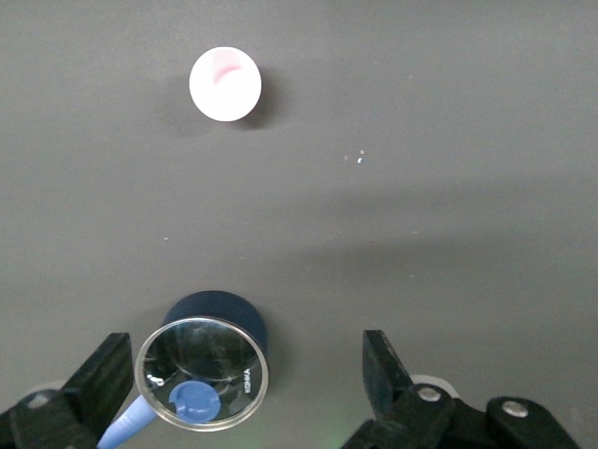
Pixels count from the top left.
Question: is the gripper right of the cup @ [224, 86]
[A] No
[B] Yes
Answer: [B] Yes

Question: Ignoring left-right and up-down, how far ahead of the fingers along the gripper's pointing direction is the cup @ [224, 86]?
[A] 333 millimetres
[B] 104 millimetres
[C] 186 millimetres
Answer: [A] 333 millimetres

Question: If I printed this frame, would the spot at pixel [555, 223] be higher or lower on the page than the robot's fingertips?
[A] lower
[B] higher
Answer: [B] higher

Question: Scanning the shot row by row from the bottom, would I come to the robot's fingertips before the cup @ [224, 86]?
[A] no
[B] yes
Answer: [B] yes

